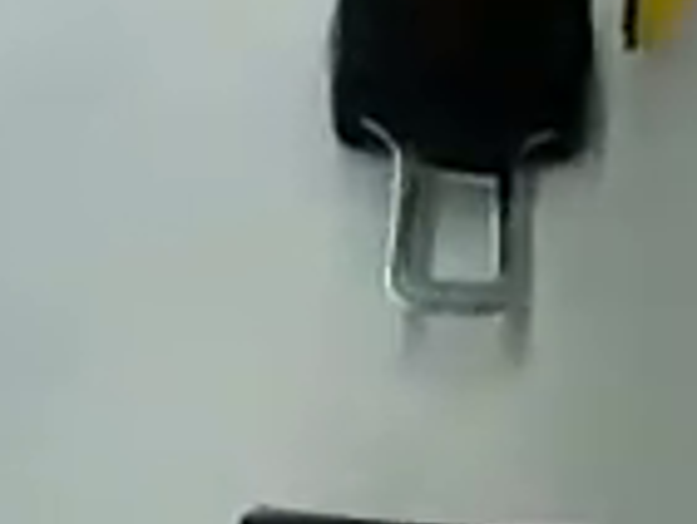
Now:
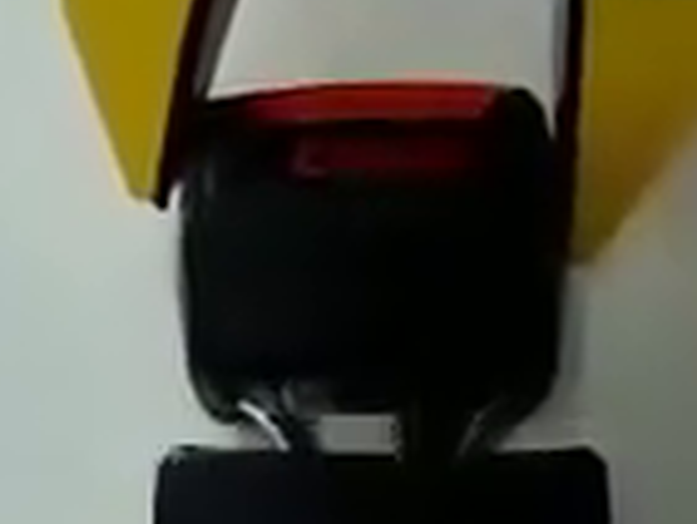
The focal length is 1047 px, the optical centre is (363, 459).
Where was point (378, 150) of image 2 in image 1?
moved
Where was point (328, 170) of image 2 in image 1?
moved
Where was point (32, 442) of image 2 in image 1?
[131, 480]
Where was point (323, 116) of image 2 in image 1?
moved
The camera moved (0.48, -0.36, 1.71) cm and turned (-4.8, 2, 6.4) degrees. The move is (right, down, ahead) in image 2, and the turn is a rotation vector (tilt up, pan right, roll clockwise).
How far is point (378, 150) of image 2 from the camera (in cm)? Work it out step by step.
Match in image 1: it moved, so can't triangulate
Depth by eye ≈ 13.3 cm
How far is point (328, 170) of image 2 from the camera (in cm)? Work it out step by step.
Match in image 1: it moved, so can't triangulate
Depth by eye ≈ 13.3 cm
